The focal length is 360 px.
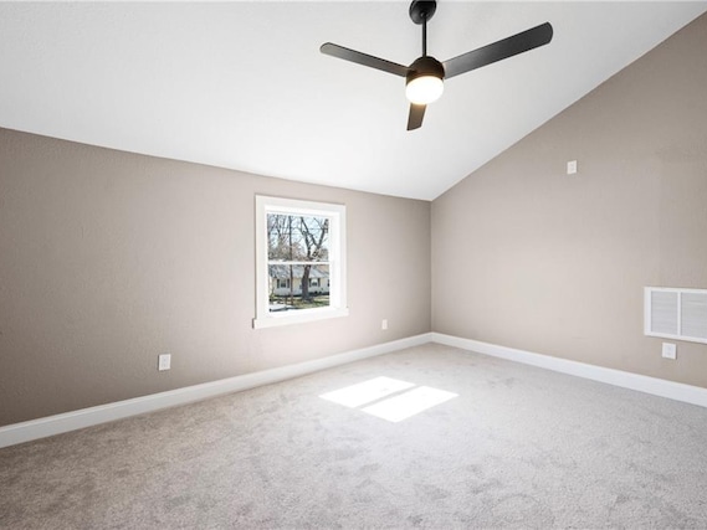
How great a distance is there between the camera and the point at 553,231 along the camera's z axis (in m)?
3.90

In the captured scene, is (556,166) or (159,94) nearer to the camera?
(159,94)

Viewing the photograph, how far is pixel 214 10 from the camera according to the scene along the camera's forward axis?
196 centimetres

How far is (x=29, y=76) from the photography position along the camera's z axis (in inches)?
80.3

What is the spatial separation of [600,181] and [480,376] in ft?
7.44

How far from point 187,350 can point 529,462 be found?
2697 millimetres

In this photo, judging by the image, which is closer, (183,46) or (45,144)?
(183,46)

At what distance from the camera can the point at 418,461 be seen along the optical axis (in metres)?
2.17

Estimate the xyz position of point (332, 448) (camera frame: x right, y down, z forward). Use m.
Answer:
(-0.14, 1.19, 2.32)

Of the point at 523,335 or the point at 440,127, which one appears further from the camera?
the point at 523,335

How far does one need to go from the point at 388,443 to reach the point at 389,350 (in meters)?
2.29

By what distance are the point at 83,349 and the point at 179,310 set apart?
0.69 meters

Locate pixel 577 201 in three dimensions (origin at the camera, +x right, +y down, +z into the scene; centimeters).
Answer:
(230, -65, 370)

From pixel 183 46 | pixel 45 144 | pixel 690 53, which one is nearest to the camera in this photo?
pixel 183 46

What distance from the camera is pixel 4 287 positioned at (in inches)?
92.2

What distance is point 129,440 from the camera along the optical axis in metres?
2.42

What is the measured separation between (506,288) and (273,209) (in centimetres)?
287

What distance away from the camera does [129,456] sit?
222 cm

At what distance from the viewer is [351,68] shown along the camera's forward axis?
256 centimetres

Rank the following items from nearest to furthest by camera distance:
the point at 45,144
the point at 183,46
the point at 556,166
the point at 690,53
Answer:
the point at 183,46
the point at 45,144
the point at 690,53
the point at 556,166

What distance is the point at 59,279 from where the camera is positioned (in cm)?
252

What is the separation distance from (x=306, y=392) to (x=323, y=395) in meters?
0.17

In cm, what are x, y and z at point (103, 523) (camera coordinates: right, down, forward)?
(-116, 120, 166)
